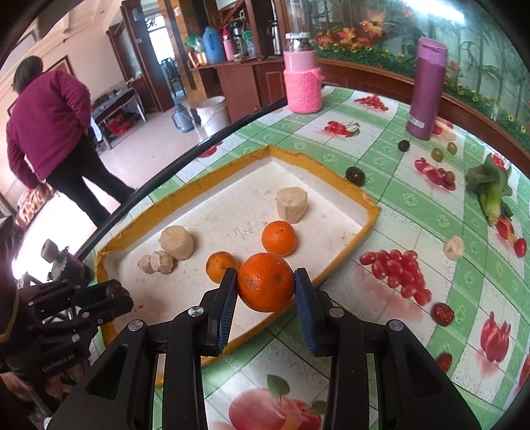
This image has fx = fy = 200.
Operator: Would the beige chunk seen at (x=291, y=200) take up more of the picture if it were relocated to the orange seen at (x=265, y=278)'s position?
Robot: yes
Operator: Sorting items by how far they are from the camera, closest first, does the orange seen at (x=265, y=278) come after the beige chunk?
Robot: no
